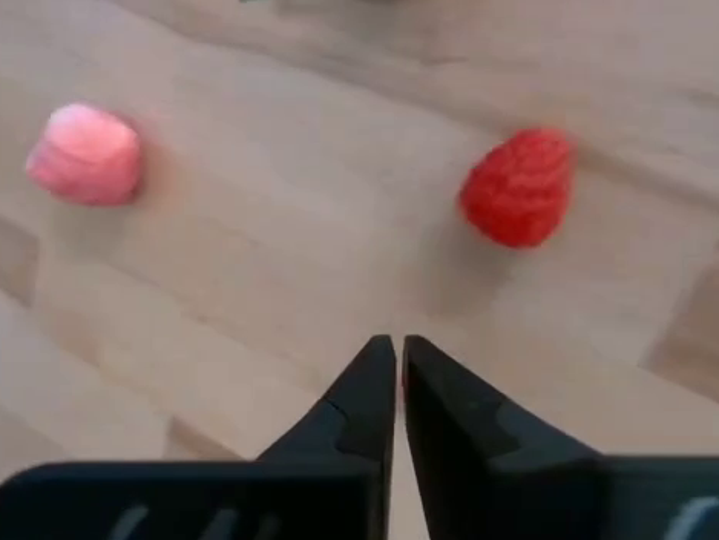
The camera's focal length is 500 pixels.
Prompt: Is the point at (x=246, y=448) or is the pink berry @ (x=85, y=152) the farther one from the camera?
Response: That would be the point at (x=246, y=448).

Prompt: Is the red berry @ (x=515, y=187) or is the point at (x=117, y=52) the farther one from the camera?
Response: That would be the point at (x=117, y=52).

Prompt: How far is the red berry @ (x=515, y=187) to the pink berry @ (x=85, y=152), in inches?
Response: roughly 4.6 in

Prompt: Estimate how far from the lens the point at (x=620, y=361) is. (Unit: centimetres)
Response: Around 12.3 cm.

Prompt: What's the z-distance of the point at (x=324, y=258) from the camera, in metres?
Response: It's 0.144 m away.

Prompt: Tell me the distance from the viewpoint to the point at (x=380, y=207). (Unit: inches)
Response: Maybe 5.3 in.

